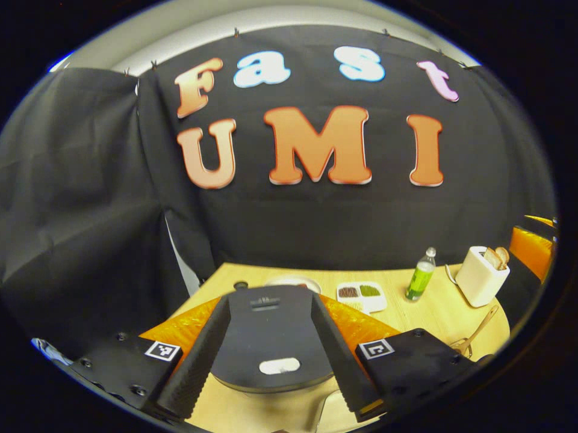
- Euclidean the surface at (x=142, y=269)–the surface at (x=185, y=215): 418 millimetres
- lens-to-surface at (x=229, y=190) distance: 763 millimetres
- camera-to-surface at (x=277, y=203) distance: 731 millimetres
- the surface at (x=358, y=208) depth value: 661 millimetres
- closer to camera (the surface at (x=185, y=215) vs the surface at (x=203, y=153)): the surface at (x=203, y=153)
